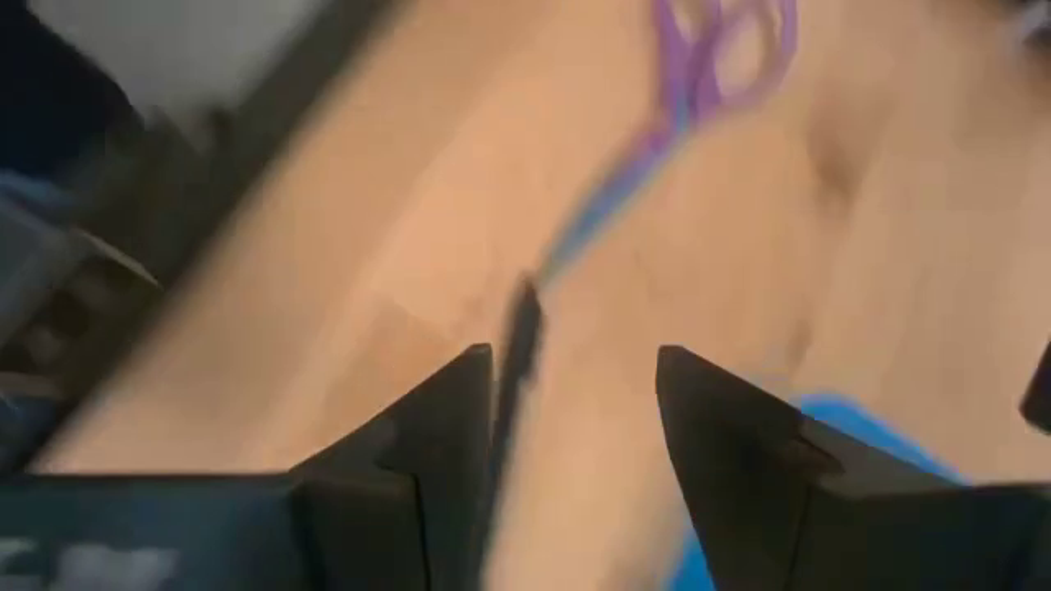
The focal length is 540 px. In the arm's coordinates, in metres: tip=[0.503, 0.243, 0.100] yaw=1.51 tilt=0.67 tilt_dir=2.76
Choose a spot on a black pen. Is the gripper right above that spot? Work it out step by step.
Black pen: pixel (518, 355)
Where the gripper would land: (482, 412)
Gap right in the image ≈ 0.014 m
Gap up in the image ≈ 0.022 m
Image right, in the arm's axes = (cos(yaw), sin(yaw)) = (cos(1.51), sin(1.51)) = (0.061, 0.998)
Image up, in the arm's axes = (-sin(yaw), cos(yaw)) = (-0.998, 0.061)
Move = gap right · image right + gap up · image up = 0.014 · (0.061, 0.998) + 0.022 · (-0.998, 0.061) = (-0.021, 0.015) m
Goal = tip + move = (0.503, 0.243) + (-0.021, 0.015) = (0.482, 0.258) m
Distance to move = √((-0.021)² + 0.015²) = 0.026 m
Lined up (within 0.02 m)? 0.026 ≥ 0.02, so no
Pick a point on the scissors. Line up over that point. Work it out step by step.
Scissors: pixel (698, 66)
Where the gripper would land: (482, 412)
Gap right in the image ≈ 0.101 m
Gap up in the image ≈ 0.165 m
Image right, in the arm's axes = (cos(yaw), sin(yaw)) = (cos(1.51), sin(1.51)) = (0.061, 0.998)
Image up, in the arm's axes = (-sin(yaw), cos(yaw)) = (-0.998, 0.061)
Move = gap right · image right + gap up · image up = 0.101 · (0.061, 0.998) + 0.165 · (-0.998, 0.061) = (-0.159, 0.111) m
Goal = tip + move = (0.503, 0.243) + (-0.159, 0.111) = (0.344, 0.354) m
Distance to move = √((-0.159)² + 0.111²) = 0.194 m
Lined up to begin with (within 0.02 m)? 0.194 ≥ 0.02, so no
